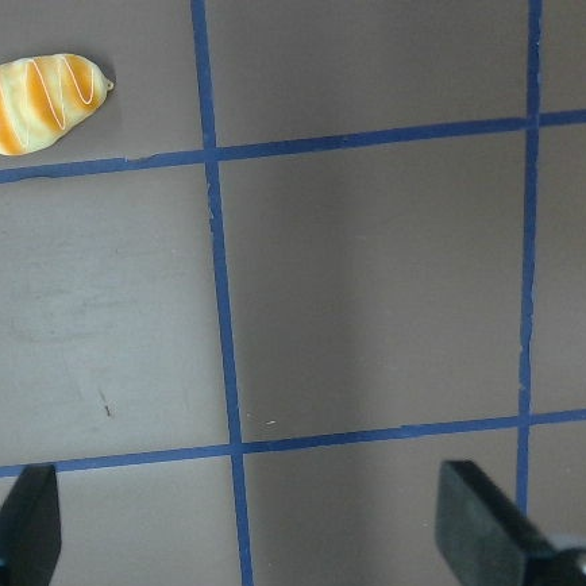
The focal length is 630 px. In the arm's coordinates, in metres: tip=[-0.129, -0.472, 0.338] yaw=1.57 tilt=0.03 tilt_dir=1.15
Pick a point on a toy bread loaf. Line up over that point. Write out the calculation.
Toy bread loaf: at (11, 108)
Spot straight below the gripper: (217, 277)
Error right in the image ~ -0.138 m
Error up in the image ~ 0.122 m
Image right, in the arm's axes = (cos(yaw), sin(yaw)) = (cos(1.57), sin(1.57)) = (0.001, 1.000)
Image up, in the arm's axes = (-sin(yaw), cos(yaw)) = (-1.000, 0.001)
Move = error right * image right + error up * image up = -0.138 * (0.001, 1.000) + 0.122 * (-1.000, 0.001) = (-0.122, -0.138) m
Goal = tip + move = (-0.129, -0.472) + (-0.122, -0.138) = (-0.251, -0.610) m
Length of the move = sqrt((-0.122)**2 + (-0.138)**2) = 0.184 m
Lined up already (within 0.02 m)? 0.184 >= 0.02, so no
